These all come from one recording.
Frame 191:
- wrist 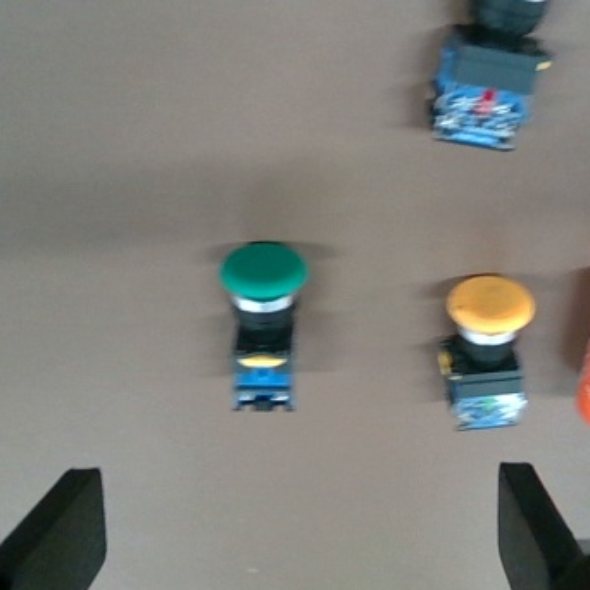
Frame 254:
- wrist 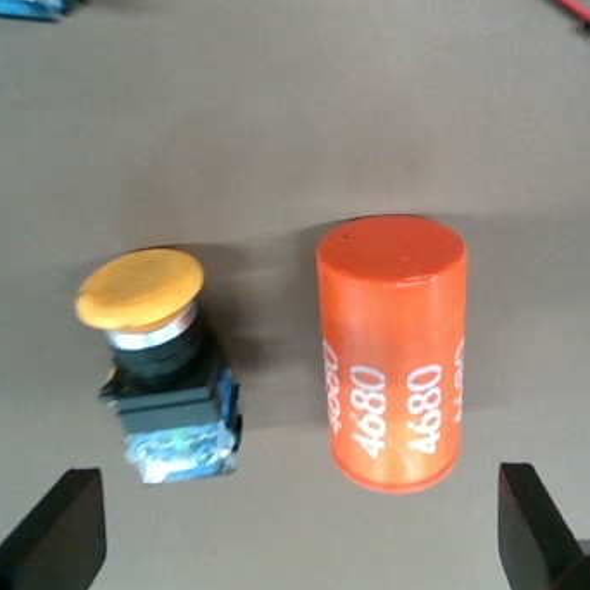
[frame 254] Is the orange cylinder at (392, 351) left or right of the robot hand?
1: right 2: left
1
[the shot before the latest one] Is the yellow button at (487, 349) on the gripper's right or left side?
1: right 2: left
1
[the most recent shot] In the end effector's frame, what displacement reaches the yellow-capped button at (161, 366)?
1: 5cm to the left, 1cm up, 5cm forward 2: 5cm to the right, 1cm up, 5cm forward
1
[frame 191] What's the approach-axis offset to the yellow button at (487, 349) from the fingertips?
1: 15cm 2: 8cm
1
